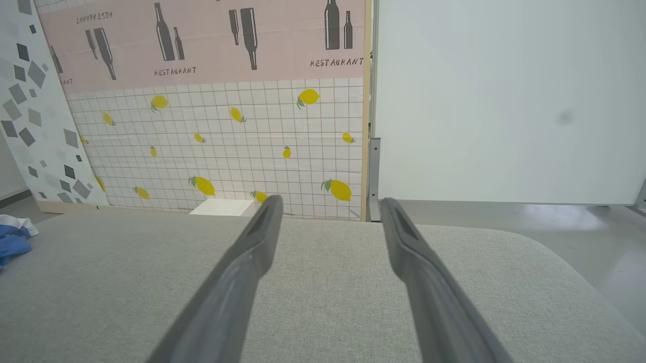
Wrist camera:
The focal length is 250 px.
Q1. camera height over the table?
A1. 24.7cm.

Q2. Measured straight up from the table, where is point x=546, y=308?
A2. 0.0cm.

